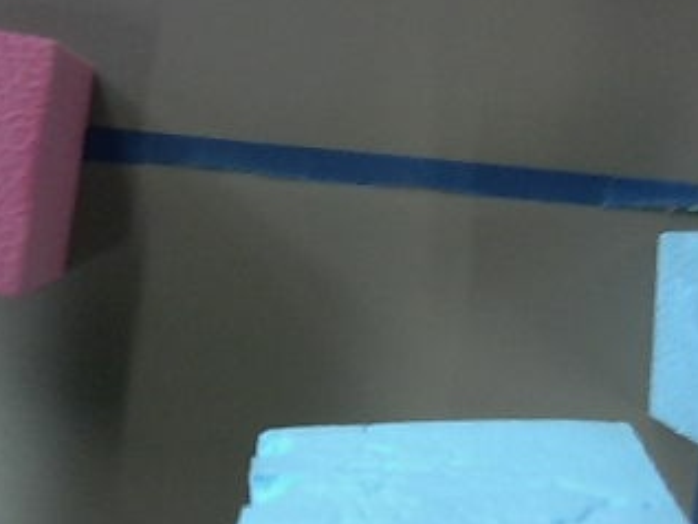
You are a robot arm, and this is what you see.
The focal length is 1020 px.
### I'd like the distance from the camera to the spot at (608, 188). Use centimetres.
31.8 centimetres

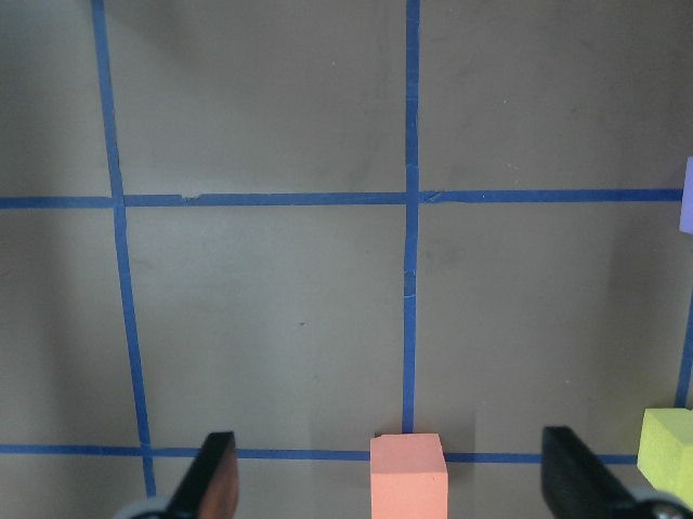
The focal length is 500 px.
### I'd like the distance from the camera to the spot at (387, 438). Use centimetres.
44.6 centimetres

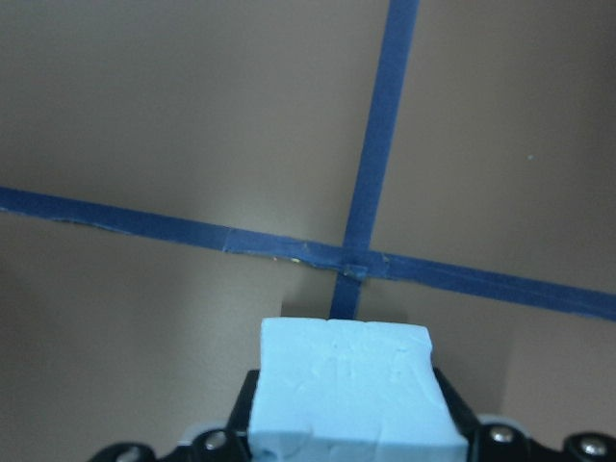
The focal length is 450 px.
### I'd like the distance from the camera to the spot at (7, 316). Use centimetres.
19.1 centimetres

